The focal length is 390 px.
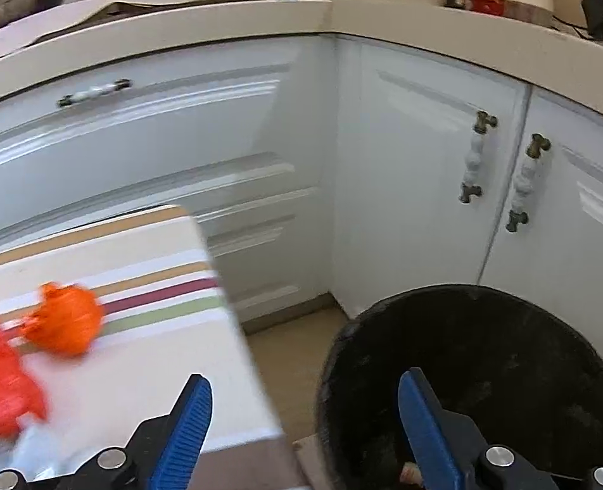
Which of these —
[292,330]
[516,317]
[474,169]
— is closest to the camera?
[516,317]

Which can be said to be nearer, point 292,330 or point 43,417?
point 43,417

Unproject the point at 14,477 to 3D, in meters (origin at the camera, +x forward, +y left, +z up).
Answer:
(0.057, 0.065, -0.049)

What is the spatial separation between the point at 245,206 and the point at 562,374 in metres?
0.611

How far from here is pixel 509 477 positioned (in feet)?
0.197

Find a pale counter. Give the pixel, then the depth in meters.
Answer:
(426, 18), 0.403 meters

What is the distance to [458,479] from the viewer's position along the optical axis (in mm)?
65

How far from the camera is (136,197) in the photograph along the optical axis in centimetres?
63.6

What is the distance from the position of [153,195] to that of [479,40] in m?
0.558

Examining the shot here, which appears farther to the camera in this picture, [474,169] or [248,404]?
[474,169]

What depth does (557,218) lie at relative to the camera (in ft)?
1.155

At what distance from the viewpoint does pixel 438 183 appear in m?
0.516

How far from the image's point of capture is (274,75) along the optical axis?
0.625 meters

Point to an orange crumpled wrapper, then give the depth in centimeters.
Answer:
[65, 318], 18.8 centimeters

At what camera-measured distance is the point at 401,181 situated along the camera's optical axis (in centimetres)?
59.3

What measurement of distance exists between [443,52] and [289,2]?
28.3 cm

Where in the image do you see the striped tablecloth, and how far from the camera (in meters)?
(173, 252), 0.286 meters

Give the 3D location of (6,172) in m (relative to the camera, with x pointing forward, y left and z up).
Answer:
(0.490, 0.478, 0.132)

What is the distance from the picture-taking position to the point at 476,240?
475 millimetres

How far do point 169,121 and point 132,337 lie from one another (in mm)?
471
